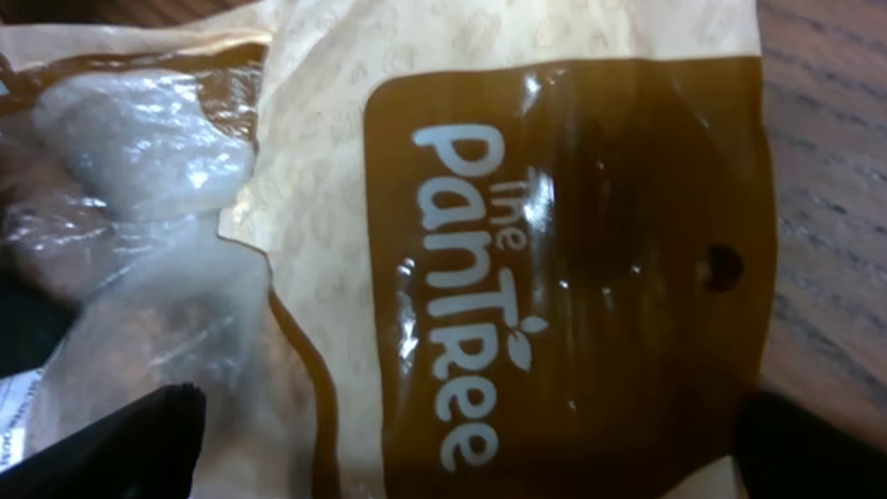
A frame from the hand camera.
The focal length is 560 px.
Find the distance between the brown snack pouch at (502, 209) and the camera. In millimeters, please. Answer: The camera depth at the brown snack pouch at (502, 209) is 88 millimetres.
Aligning with the brown snack pouch at (502, 209). Lateral correction? Vertical correction, in millimeters? Answer: The horizontal and vertical correction to target the brown snack pouch at (502, 209) is 5 millimetres to the right and 35 millimetres up.
